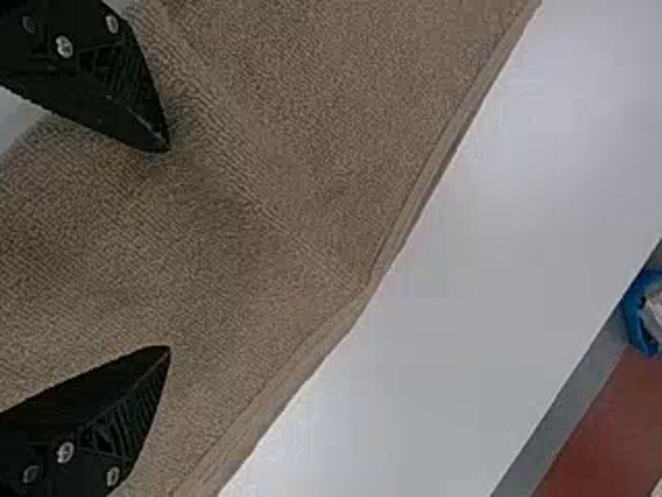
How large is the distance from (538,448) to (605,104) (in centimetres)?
172.4

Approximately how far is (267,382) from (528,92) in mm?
229

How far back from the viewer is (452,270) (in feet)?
0.90

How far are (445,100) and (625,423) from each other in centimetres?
221.0

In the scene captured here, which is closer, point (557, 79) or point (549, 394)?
point (557, 79)

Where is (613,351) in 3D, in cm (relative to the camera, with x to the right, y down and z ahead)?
(111.8, 40.5, 174.5)

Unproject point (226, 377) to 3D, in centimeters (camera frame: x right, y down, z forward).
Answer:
(-5.1, 6.4, 22.3)

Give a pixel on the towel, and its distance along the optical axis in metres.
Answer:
(288,156), 0.213 metres

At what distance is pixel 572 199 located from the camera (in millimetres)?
308

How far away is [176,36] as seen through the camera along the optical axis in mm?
179

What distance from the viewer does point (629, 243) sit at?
1.133 feet

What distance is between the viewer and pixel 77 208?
18.0 centimetres

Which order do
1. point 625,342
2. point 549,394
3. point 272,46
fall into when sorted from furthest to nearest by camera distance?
point 625,342
point 549,394
point 272,46

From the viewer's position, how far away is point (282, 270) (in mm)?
222

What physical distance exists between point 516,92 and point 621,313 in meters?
1.80

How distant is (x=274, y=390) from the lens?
23.7cm

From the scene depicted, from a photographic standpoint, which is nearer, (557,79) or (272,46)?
(272,46)

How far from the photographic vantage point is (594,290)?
338mm
